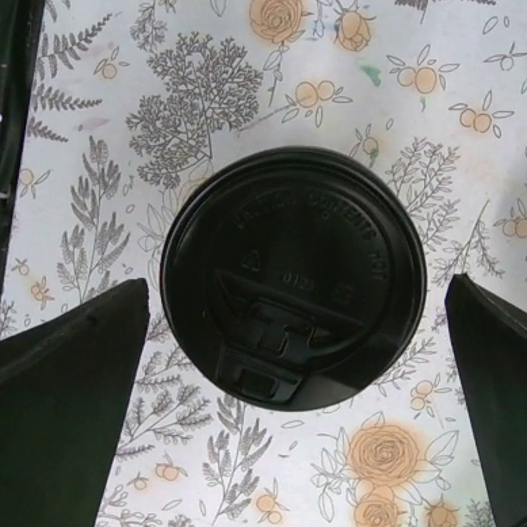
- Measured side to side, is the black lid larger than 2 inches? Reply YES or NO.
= YES
